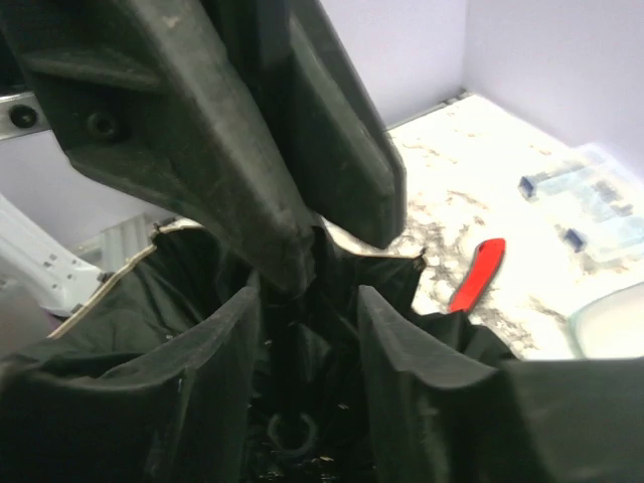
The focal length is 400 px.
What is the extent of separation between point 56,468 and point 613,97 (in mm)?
741

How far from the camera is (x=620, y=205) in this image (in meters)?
0.576

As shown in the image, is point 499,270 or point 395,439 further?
point 499,270

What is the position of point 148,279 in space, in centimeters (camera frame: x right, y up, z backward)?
(-15.8, -3.2, -35.2)

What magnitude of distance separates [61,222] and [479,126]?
2.713 ft

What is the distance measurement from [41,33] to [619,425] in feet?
0.375

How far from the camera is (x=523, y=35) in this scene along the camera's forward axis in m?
0.678

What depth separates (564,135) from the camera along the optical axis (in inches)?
27.10

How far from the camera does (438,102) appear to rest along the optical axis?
896mm

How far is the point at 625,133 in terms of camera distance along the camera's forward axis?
1.910ft

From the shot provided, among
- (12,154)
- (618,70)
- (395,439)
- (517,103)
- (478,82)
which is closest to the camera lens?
(395,439)

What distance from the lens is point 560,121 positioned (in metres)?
0.683

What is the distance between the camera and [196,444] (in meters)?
0.077

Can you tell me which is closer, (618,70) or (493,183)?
(618,70)

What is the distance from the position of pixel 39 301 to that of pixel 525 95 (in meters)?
0.837

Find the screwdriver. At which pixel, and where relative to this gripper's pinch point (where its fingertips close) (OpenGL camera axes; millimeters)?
(476,276), offset (214, -25, -392)

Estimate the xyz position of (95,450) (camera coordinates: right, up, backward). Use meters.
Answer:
(-0.029, -0.026, -0.049)

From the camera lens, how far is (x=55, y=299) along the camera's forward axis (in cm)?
45.8
